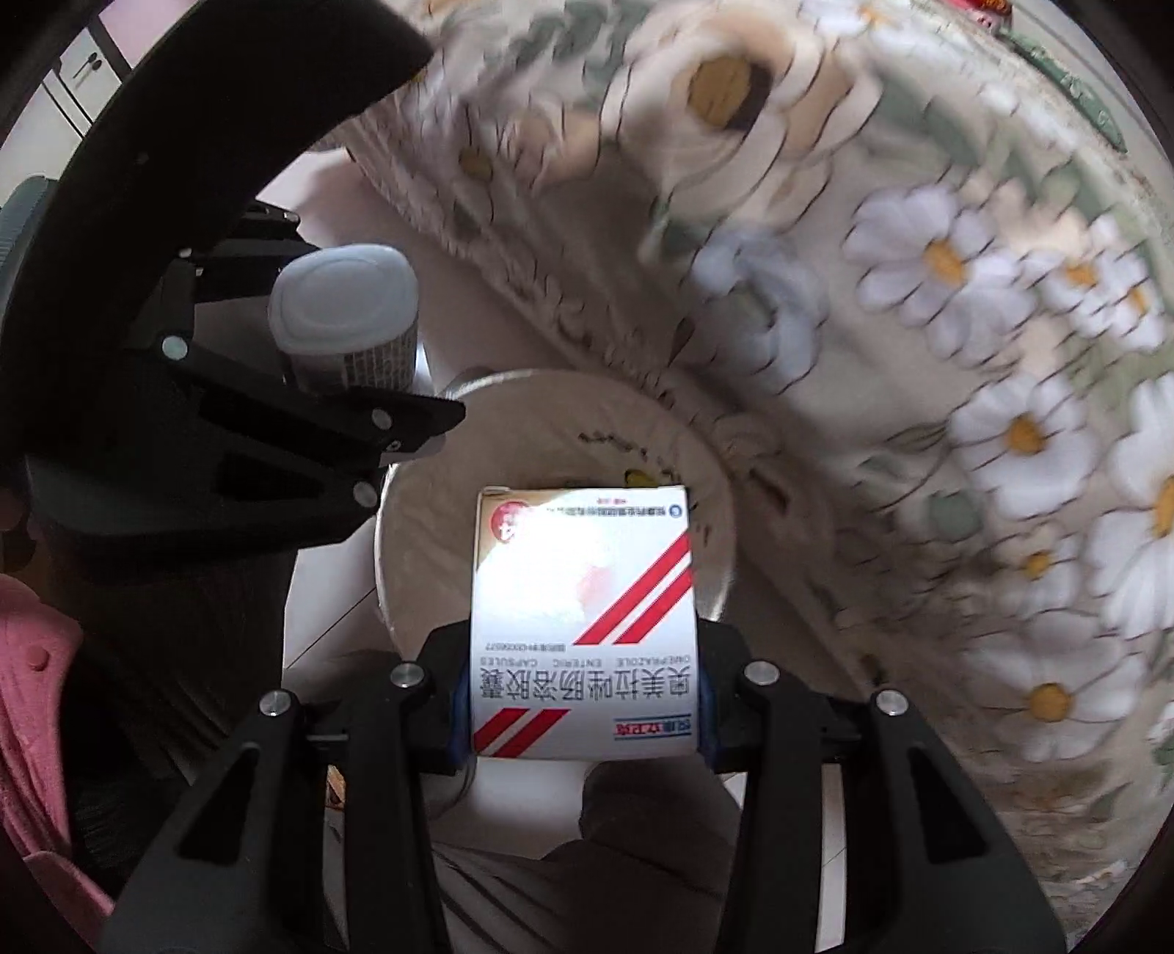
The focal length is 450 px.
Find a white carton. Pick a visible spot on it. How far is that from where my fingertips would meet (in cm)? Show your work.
Where the fingertips would meet: at (585, 605), depth ≈ 12.9 cm
White carton: at (585, 624), depth ≈ 8.1 cm
Forward = object depth - fingertip depth = 8.1 - 12.9 = -4.8 cm
Right of the fingertips ≈ -0.1 cm
Down from the fingertips ≈ -1.0 cm
Straight-line distance = √(forward² + right² + down²) = √((-4.8)² + (-0.1)² + (-1.0)²) = 4.9 cm
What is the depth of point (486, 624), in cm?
8.2
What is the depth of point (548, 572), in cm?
8.5
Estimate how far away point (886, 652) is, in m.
0.181
